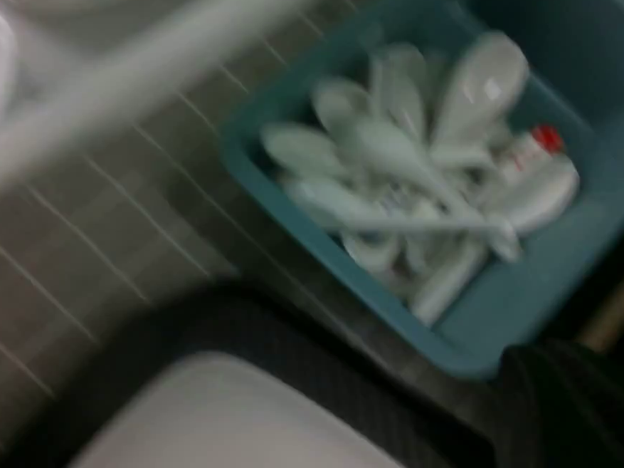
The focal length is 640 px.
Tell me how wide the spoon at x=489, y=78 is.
4.4 cm wide.

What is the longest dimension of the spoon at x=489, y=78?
Roughly 8.2 cm.

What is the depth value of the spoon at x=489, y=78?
It's roughly 43.7 cm from the lens.

